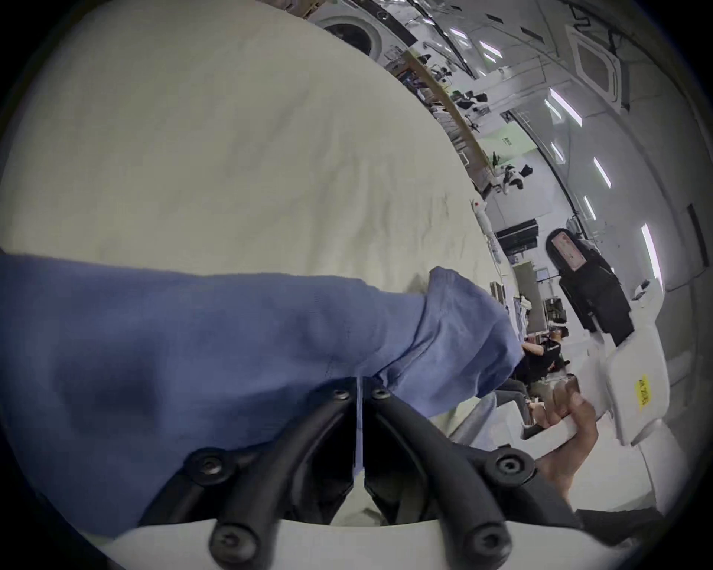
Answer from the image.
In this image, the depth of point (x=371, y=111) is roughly 0.265 m.
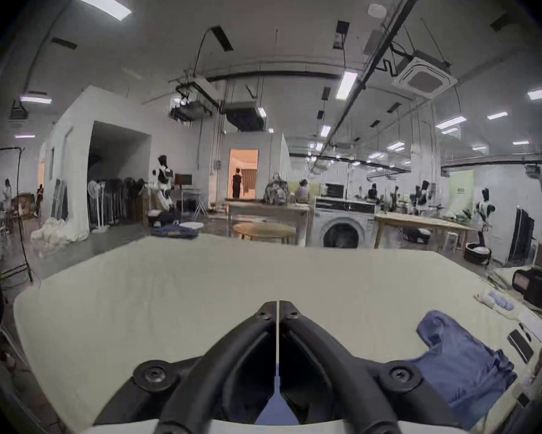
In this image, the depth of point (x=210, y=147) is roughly 5.800 m.
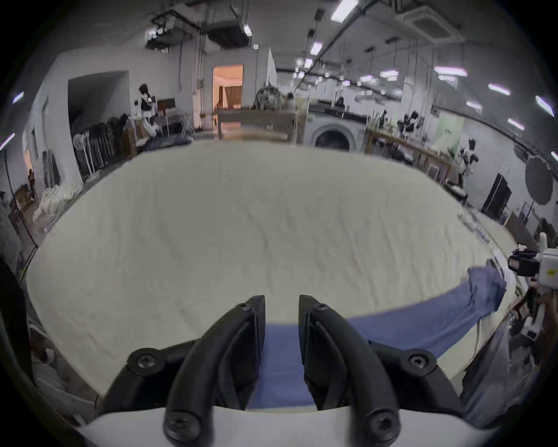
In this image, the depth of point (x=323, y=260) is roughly 0.291 m.
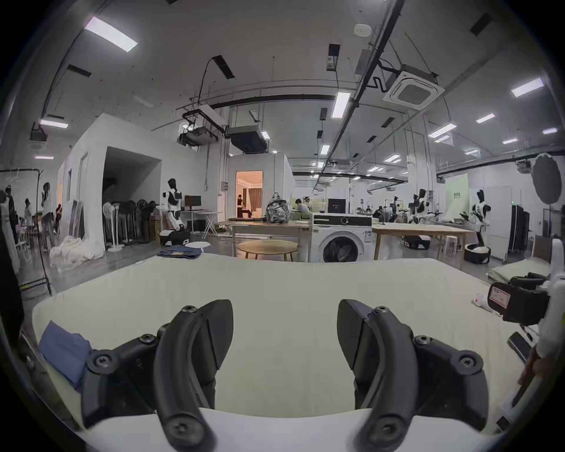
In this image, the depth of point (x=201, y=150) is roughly 5.791 m.
